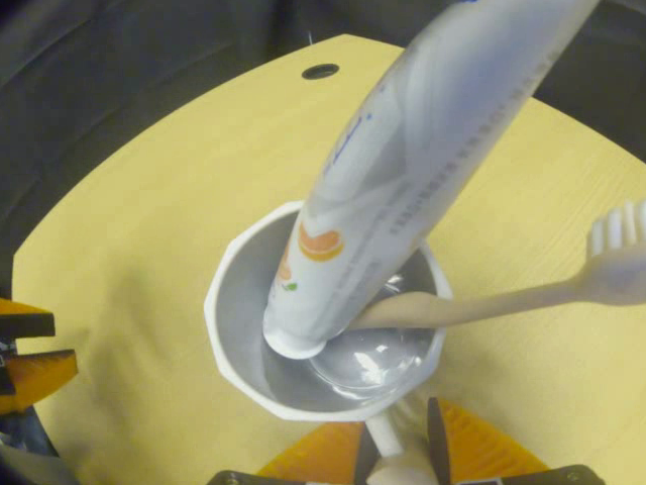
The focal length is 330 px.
Seen from the camera, of the point at x=157, y=426 and the point at x=547, y=428 the further one is the point at x=157, y=426.
Seen from the camera, of the point at x=391, y=30 and the point at x=183, y=88 the further one is the point at x=183, y=88.
Seen from the camera, of the point at x=446, y=392 and the point at x=141, y=199 the further one is the point at x=141, y=199.
Along the camera's viewing axis, the point at x=280, y=441 is 6.8 inches out.
The point at x=391, y=30 and the point at x=183, y=88 are 24.8 inches apart.
A string stretched from the point at x=157, y=426 to the point at x=547, y=428 would measure 11.2 inches.
The point at x=446, y=392 and the point at x=141, y=199 sit about 15.1 inches from each other.
